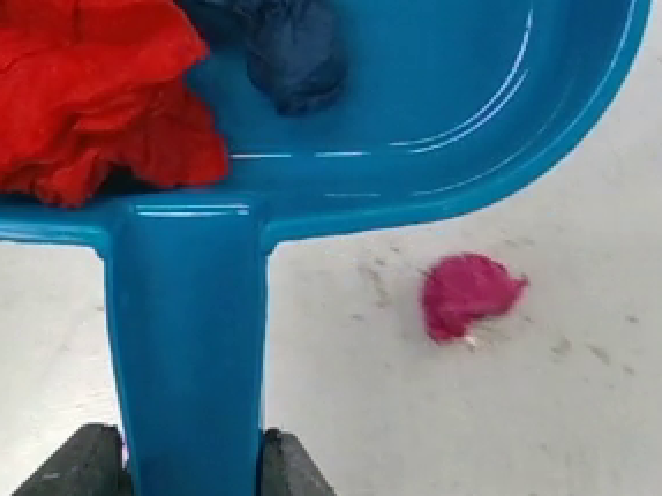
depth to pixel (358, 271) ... 47 cm.
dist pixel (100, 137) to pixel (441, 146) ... 5 cm.
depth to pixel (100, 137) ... 13 cm.
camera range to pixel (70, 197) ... 13 cm.
